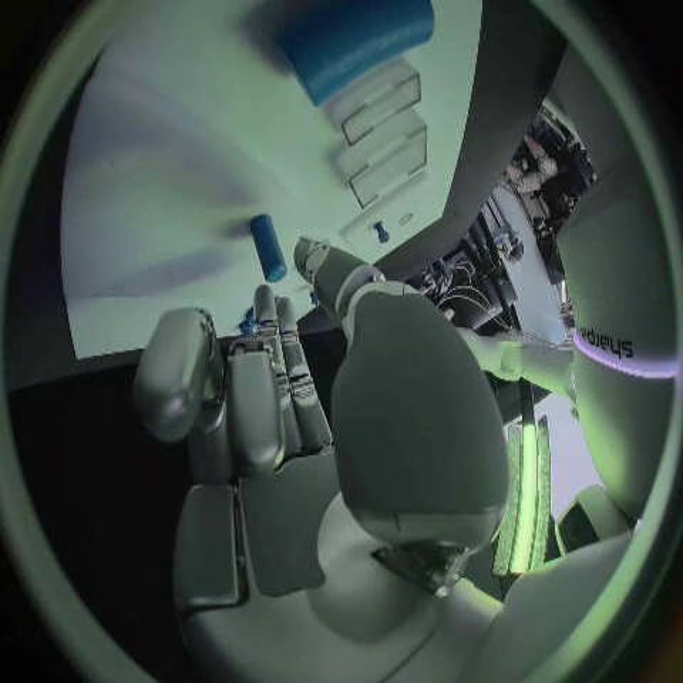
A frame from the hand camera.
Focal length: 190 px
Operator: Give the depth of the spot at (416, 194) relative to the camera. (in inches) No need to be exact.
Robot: 8 inches
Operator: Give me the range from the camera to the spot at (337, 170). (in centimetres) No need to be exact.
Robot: 13 centimetres
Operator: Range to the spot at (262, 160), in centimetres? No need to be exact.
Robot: 9 centimetres
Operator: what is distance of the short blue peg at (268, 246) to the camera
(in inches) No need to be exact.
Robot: 5 inches
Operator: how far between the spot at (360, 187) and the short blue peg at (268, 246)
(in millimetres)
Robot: 79 millimetres
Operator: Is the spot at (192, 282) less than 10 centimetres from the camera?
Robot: no
